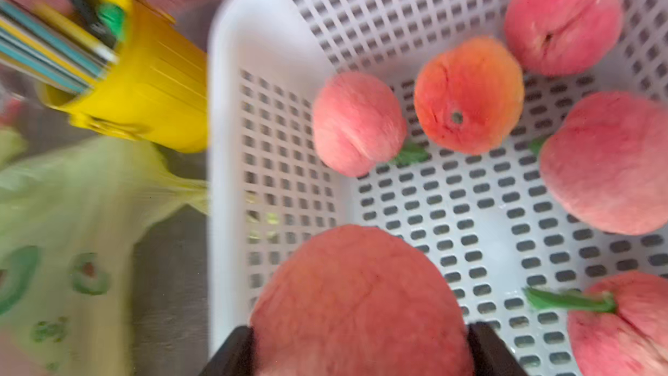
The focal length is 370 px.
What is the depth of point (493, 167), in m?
0.250
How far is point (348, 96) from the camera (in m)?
0.234
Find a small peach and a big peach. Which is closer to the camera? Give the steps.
Small peach: at (469, 94), depth ≈ 20.9 cm
Big peach: at (361, 346), depth ≈ 7.9 cm
Comparison: 7.9 < 20.9
Closer: big peach
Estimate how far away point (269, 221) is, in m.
0.215
